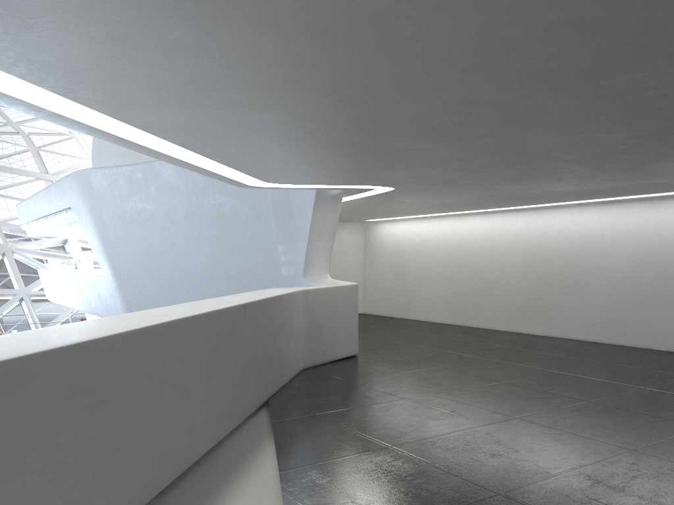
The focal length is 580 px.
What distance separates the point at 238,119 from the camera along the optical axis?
6.23 m

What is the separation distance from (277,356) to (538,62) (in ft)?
22.7

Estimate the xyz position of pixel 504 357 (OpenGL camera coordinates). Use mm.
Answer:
(3916, -2454, -13645)

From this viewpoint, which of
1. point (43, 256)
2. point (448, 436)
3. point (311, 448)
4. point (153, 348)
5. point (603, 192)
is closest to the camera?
point (153, 348)

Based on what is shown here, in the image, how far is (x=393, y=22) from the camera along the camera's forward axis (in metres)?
3.82

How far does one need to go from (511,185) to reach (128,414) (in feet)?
31.3

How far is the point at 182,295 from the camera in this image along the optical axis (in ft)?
65.2

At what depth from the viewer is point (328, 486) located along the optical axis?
5.90 meters

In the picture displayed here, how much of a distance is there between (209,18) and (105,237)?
19849 millimetres

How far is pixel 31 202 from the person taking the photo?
107 ft

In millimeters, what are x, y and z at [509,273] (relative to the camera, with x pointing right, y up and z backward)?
(5483, -679, -18522)

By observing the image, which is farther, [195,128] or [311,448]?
[311,448]

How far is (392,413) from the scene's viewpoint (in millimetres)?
8667

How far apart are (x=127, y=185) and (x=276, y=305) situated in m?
13.4

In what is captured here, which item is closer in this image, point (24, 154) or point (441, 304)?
point (441, 304)

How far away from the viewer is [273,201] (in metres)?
17.8

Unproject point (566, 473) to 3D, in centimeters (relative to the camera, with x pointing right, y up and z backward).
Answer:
(246, -237, -627)

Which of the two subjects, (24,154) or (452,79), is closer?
(452,79)

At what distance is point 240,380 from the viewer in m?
8.21

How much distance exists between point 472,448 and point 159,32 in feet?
18.9

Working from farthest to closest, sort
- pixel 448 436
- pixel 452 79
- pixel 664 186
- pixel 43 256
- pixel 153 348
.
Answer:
1. pixel 43 256
2. pixel 664 186
3. pixel 448 436
4. pixel 153 348
5. pixel 452 79

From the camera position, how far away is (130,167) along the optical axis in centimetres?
2119

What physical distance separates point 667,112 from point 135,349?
6144 millimetres
